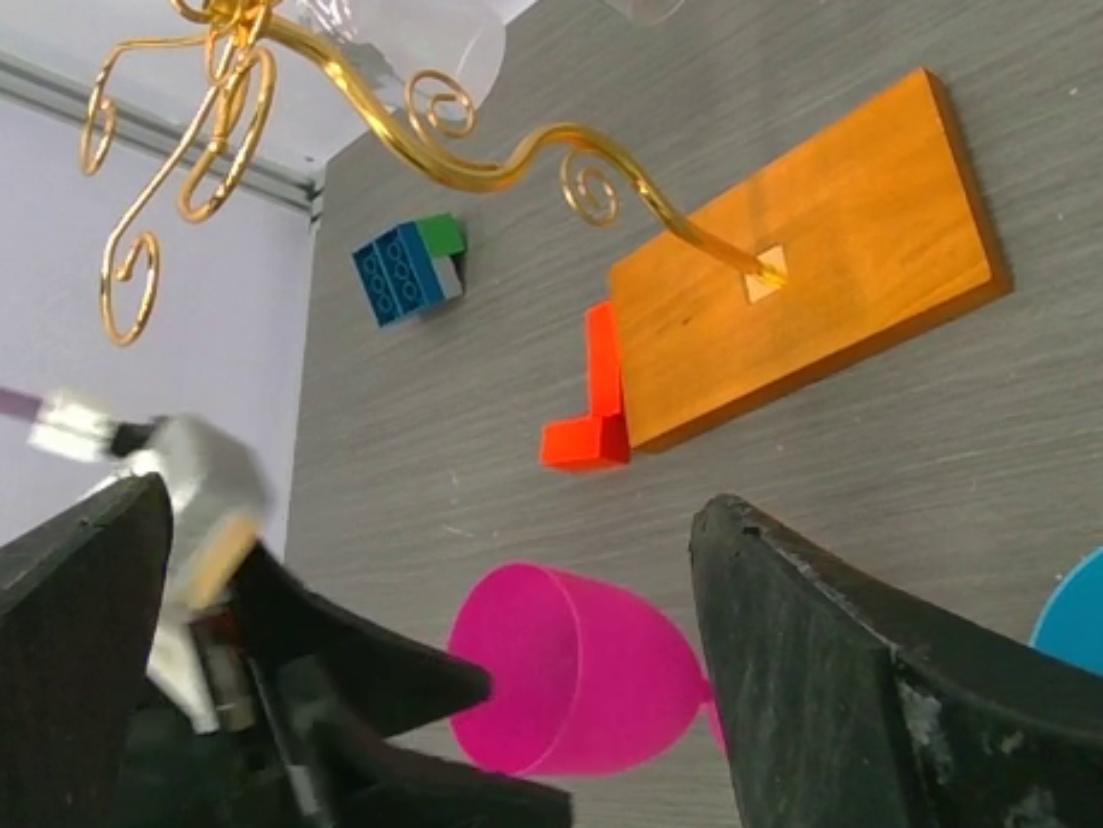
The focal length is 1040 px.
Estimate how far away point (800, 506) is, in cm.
51.1
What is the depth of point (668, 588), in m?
0.566
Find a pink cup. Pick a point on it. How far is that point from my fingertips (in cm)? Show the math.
Where the fingertips would meet: pixel (422, 516), depth ~ 14.9 cm
Pink cup: pixel (591, 660), depth ~ 37.8 cm
Forward = object depth - fingertip depth = 37.8 - 14.9 = 22.9 cm
Right of the fingertips ~ 5.6 cm
Down from the fingertips ~ 7.9 cm
Total distance = sqrt(forward**2 + right**2 + down**2) = sqrt(22.9**2 + 5.6**2 + 7.9**2) = 24.9 cm
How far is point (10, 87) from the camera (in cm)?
93.8
